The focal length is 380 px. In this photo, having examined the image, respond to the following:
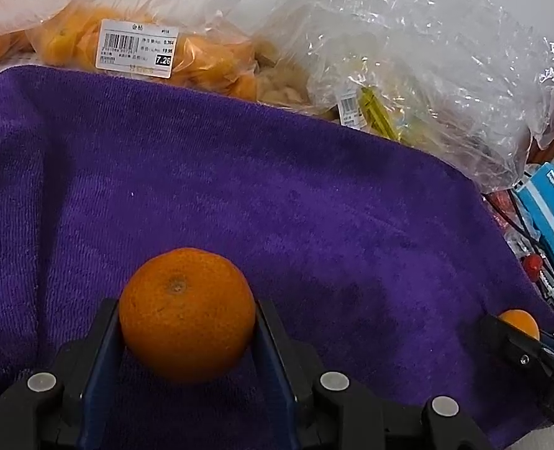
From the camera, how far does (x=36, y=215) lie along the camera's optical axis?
124mm

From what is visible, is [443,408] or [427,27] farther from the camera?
[427,27]

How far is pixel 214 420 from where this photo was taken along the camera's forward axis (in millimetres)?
118

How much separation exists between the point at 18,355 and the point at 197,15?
0.724 ft

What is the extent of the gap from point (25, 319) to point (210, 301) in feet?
0.21

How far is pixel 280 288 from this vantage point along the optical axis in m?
0.17

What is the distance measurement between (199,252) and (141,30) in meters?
0.19

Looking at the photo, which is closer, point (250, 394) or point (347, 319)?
point (250, 394)

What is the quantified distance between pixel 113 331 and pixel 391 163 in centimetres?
22.6

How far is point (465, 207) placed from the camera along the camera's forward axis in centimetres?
28.4

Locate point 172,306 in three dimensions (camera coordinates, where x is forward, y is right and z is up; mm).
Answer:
(97, -27, -22)

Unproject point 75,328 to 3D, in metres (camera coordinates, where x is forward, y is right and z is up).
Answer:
(0.117, -0.069, -0.038)

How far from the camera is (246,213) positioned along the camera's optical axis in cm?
19.7

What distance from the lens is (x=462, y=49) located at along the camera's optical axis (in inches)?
8.66

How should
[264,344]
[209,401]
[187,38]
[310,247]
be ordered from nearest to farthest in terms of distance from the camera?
[264,344] < [209,401] < [310,247] < [187,38]

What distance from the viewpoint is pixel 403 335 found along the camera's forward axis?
0.19 m

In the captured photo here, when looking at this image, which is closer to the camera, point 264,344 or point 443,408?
point 443,408

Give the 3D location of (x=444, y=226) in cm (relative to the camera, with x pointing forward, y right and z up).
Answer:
(28.0, 13.3, -0.2)

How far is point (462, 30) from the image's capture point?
206mm

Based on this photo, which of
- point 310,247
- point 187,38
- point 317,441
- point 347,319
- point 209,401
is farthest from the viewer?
point 187,38

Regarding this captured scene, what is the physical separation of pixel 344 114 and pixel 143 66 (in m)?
0.15

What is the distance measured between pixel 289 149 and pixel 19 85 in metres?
0.16

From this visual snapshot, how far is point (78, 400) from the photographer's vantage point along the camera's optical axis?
64 millimetres
